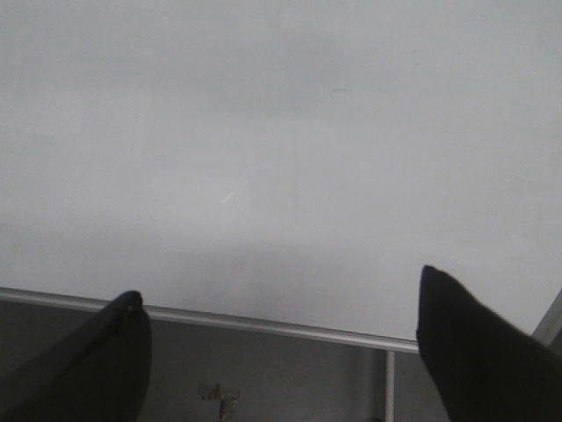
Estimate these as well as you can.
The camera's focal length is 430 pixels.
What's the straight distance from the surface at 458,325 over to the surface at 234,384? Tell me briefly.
I'd say 41.2 inches.
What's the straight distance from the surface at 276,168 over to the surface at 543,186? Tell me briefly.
I'd say 7.8 inches.
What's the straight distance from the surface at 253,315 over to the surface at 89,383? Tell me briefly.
I'd say 14.2 inches.
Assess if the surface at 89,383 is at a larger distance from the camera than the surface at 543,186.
Nope
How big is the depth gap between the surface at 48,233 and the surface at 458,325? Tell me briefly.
11.7 inches farther.
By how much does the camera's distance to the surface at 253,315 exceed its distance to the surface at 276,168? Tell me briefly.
Roughly 3.9 inches farther from the camera.
